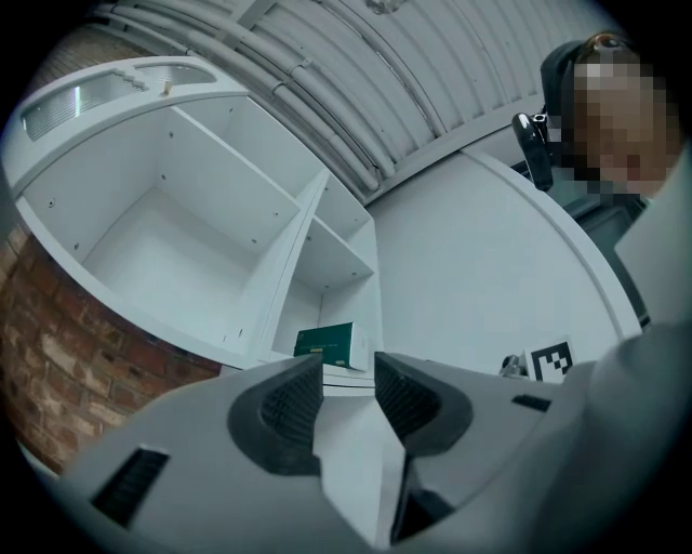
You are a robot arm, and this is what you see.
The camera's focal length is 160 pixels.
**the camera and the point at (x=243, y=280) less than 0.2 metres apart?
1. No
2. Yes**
1

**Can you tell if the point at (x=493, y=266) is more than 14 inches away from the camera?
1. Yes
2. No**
1

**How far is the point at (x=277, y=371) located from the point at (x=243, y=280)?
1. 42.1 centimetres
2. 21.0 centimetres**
1

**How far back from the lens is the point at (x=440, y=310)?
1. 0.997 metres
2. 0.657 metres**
2

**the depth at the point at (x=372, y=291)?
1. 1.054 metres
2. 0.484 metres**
2

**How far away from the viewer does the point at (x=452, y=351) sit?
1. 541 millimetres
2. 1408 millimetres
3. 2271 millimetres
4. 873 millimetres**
1

